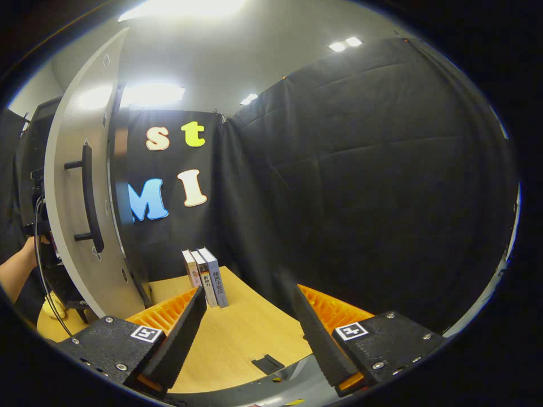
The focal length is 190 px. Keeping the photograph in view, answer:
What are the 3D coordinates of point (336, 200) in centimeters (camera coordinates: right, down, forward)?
(25.9, -1.5, 68.7)

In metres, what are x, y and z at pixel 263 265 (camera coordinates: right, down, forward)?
(-0.043, 0.436, 1.052)

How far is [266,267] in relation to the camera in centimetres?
104.9

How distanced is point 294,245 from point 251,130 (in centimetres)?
82.7

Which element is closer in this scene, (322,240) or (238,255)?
(322,240)

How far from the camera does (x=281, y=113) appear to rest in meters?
0.85

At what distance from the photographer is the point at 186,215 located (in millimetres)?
1063

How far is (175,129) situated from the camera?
1.12 m

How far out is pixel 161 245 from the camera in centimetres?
92.0

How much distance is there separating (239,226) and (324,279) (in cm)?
64.4

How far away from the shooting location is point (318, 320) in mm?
87

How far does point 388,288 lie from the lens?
502 mm

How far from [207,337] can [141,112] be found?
1.64 m

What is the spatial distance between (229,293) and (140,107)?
5.245 feet

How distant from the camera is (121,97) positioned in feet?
1.02

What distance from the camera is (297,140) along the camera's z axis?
2.634ft

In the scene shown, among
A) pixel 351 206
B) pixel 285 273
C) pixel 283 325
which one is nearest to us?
pixel 283 325

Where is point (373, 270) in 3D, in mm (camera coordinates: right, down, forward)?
(395, 278, 561)

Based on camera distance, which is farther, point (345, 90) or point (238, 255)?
point (238, 255)

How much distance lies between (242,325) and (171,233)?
77.9 cm

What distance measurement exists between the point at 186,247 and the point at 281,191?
2.317ft

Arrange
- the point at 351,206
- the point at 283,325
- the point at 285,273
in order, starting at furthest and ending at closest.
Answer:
1. the point at 285,273
2. the point at 351,206
3. the point at 283,325

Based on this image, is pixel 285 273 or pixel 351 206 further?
pixel 285 273
